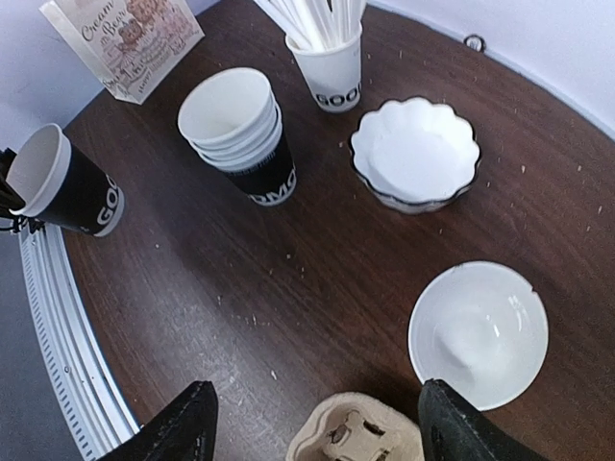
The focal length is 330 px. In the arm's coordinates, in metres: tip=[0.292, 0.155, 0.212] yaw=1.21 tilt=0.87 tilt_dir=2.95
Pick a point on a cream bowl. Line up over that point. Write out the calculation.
Cream bowl: pixel (478, 330)
Spot straight below the gripper: (363, 379)
Gap right in the image: about 0.110 m
Gap up in the image: about 0.034 m
Image right, in the arm's axes = (cos(yaw), sin(yaw)) = (cos(1.21), sin(1.21)) = (0.353, 0.936)
Image up, in the arm's axes = (-sin(yaw), cos(yaw)) = (-0.936, 0.353)
Move = gap right * image right + gap up * image up = 0.110 * (0.353, 0.936) + 0.034 * (-0.936, 0.353) = (0.007, 0.115) m
Goal = tip + move = (0.292, 0.155) + (0.007, 0.115) = (0.299, 0.270) m
Distance to move = sqrt(0.007^2 + 0.115^2) = 0.115 m
Lined up before the move (within 0.02 m)? 0.115 >= 0.02, so no
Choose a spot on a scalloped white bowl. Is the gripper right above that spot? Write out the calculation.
Scalloped white bowl: pixel (414, 154)
Spot straight below the gripper: (363, 379)
Gap right in the image: about 0.076 m
Gap up in the image: about 0.234 m
Image right, in the arm's axes = (cos(yaw), sin(yaw)) = (cos(1.21), sin(1.21)) = (0.353, 0.936)
Image up, in the arm's axes = (-sin(yaw), cos(yaw)) = (-0.936, 0.353)
Move = gap right * image right + gap up * image up = 0.076 * (0.353, 0.936) + 0.234 * (-0.936, 0.353) = (-0.192, 0.154) m
Goal = tip + move = (0.292, 0.155) + (-0.192, 0.154) = (0.100, 0.309) m
Distance to move = sqrt((-0.192)^2 + 0.154^2) = 0.246 m
Lined up (within 0.02 m)? 0.246 >= 0.02, so no
